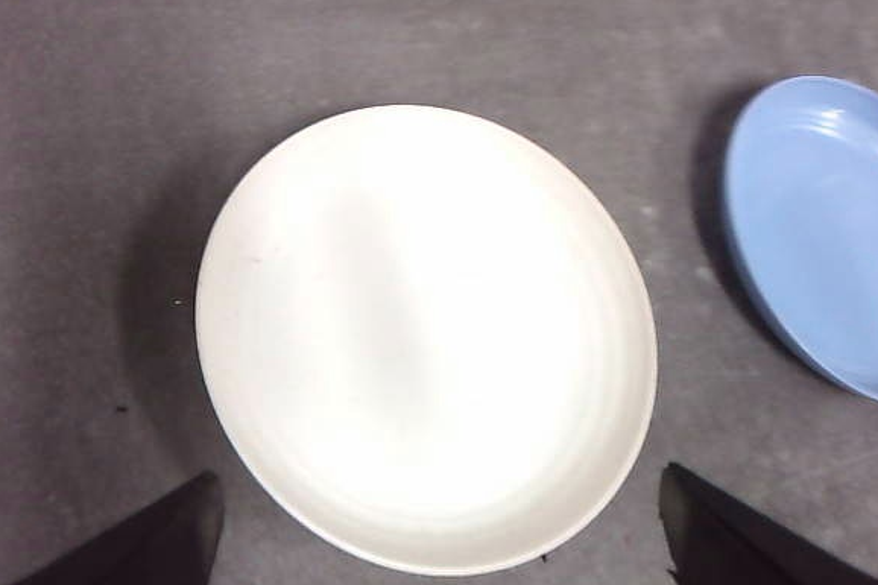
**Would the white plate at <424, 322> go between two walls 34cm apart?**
yes

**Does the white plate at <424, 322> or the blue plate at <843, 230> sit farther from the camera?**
the blue plate

